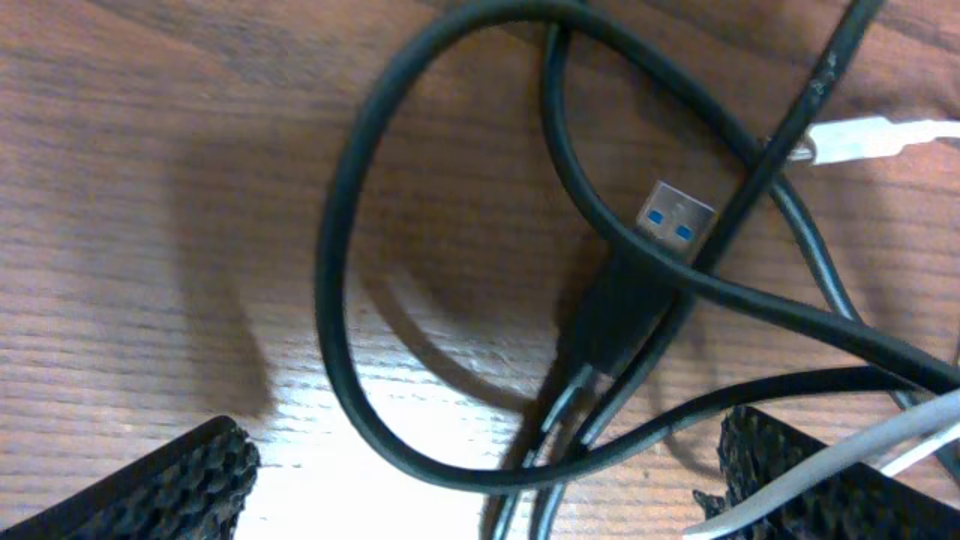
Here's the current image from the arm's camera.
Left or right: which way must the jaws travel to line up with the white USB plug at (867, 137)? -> right
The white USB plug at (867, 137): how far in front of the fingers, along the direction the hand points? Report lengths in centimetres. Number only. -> 4.0
